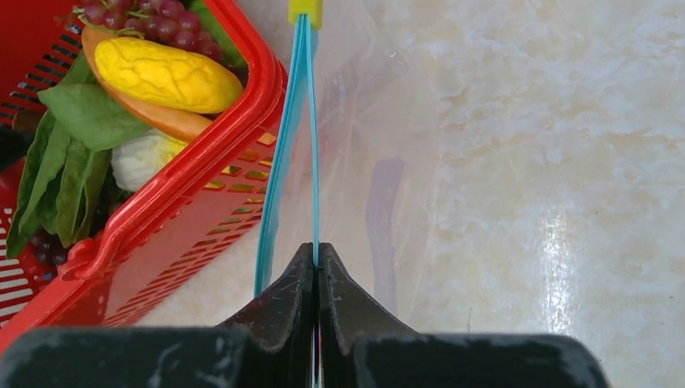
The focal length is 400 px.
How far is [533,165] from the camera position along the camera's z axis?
0.36 meters

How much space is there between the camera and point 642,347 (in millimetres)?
333

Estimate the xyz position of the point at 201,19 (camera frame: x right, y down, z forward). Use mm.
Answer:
(-122, -150, 337)

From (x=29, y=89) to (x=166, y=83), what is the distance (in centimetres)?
24.9

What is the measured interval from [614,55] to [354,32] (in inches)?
9.34

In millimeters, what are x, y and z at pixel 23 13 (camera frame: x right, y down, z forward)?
(-301, -170, 360)

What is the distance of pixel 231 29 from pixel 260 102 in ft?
0.13

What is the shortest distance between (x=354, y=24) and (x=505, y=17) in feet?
0.48

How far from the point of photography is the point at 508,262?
366 millimetres

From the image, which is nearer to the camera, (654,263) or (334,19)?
(654,263)

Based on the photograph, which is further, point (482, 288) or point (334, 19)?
point (334, 19)

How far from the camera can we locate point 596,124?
352 millimetres

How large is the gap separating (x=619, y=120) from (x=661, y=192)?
0.07m

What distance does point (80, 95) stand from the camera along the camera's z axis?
1.155ft

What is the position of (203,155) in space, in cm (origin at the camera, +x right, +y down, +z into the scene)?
(-6.5, -1.8, 18.5)

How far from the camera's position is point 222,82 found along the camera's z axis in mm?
302

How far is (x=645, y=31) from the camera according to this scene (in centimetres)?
34.5

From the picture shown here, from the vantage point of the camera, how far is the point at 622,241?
1.118 ft

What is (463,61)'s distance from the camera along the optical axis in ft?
1.27

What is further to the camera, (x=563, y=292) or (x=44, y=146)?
(x=44, y=146)

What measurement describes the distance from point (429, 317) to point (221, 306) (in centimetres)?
23.2
